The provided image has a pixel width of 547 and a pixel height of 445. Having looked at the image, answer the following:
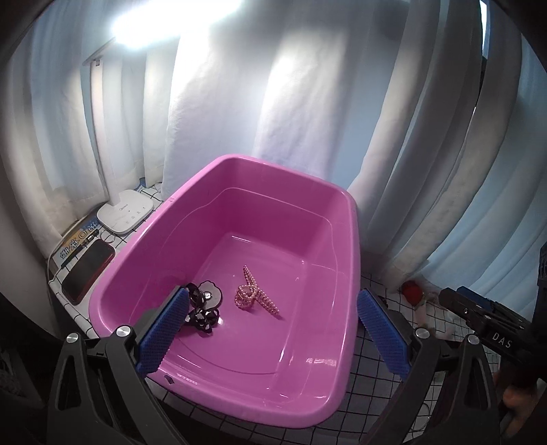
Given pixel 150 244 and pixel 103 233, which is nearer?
pixel 150 244

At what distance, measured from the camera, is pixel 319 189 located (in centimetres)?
36.1

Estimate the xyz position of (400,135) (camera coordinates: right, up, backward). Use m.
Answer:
(0.179, 0.134, -0.237)

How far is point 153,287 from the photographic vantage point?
239 millimetres

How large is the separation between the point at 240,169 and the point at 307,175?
123mm

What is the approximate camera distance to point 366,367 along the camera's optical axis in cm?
30.9

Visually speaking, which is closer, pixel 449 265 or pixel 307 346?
pixel 307 346

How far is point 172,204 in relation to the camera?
246 mm

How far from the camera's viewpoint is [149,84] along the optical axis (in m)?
0.315

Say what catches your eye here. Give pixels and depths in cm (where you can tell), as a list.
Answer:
- pink plastic bin [345,240]: 28.2 cm
- black dotted bow clip [203,306]: 33.3 cm
- book [77,241]
- dark phone [87,267]

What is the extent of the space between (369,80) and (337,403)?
389 millimetres

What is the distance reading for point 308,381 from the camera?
182 millimetres

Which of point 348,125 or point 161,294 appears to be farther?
point 348,125

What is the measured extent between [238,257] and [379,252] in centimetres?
31.1

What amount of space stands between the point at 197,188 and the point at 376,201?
296mm

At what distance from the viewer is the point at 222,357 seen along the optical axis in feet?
0.941

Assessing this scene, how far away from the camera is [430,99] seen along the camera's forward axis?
0.659 feet

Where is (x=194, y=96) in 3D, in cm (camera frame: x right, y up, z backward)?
(-13.2, 22.3, -28.2)
